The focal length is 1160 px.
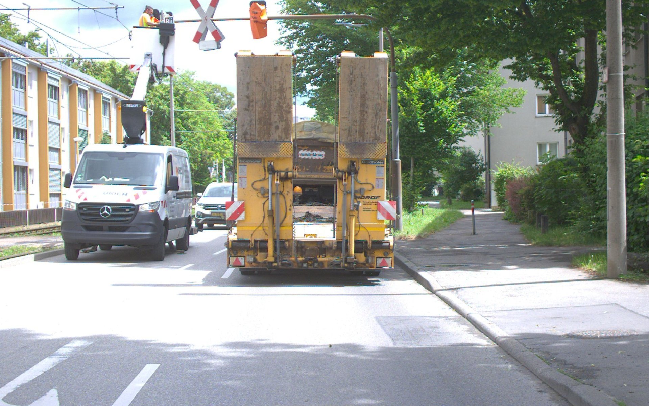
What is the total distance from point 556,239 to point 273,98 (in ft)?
35.0

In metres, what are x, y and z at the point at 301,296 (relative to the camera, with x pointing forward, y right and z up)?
(16.13, -0.29, -1.35)

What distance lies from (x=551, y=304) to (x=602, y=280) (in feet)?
8.66

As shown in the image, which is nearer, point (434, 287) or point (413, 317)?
point (413, 317)

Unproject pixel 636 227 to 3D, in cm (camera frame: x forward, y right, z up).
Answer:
(1915, 519, -47)

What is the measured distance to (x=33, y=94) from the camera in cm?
6156

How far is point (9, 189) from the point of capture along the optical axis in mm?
58103

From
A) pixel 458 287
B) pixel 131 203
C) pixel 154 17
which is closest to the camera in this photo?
pixel 458 287

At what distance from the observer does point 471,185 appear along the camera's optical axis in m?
73.7

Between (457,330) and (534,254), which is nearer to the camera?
(457,330)

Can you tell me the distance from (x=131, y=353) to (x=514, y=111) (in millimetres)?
46000

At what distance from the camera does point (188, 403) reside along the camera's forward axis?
829 centimetres

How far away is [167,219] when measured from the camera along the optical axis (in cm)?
2198

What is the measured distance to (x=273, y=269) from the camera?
56.2 feet

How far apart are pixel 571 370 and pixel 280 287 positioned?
850 centimetres

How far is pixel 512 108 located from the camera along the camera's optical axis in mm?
62437

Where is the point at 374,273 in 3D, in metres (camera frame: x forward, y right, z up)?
(18.54, 0.84, -1.19)

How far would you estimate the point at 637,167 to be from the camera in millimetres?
18831

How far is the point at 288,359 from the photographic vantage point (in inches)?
401

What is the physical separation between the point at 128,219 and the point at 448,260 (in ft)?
19.9

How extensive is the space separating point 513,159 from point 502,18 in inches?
1438

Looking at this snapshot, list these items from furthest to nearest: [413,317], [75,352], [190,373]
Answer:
[413,317]
[75,352]
[190,373]

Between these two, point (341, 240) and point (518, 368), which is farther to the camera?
point (341, 240)
